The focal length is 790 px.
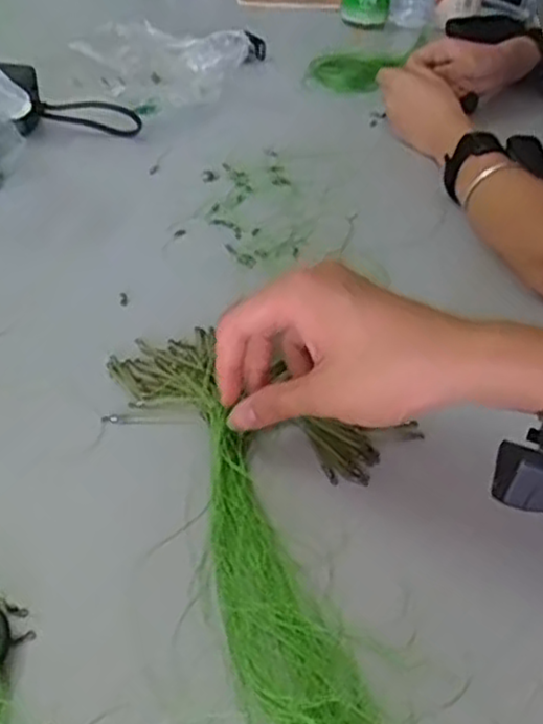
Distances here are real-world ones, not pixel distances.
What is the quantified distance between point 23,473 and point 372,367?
7.99 inches

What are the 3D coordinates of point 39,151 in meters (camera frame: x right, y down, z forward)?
(-0.208, -0.189, 0.734)

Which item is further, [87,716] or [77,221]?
[77,221]

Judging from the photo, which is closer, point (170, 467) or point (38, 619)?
point (38, 619)

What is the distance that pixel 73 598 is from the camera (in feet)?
1.241

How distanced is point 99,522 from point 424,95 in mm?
550

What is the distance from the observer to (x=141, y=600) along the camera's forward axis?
378 millimetres

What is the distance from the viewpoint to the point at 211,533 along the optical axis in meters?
0.406

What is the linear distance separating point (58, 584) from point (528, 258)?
16.01 inches

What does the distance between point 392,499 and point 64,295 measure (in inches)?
11.01

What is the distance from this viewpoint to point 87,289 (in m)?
0.576

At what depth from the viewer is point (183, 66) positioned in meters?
0.832

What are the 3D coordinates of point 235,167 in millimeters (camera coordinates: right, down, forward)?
(-32, -178, 738)

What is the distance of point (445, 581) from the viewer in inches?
15.57

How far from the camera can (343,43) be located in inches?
42.24

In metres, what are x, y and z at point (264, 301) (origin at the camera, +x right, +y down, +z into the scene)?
(-0.003, -0.031, 0.410)

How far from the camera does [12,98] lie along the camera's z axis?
2.083ft

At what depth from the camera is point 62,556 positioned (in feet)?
1.307

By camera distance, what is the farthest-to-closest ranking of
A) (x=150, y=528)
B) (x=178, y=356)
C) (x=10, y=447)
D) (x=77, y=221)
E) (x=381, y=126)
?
(x=381, y=126) → (x=77, y=221) → (x=178, y=356) → (x=10, y=447) → (x=150, y=528)

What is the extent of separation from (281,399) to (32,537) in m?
0.145

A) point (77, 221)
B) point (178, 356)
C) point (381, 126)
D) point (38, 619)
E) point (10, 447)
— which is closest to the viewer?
point (38, 619)

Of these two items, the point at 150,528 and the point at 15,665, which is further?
the point at 150,528

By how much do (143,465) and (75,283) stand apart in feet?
0.625
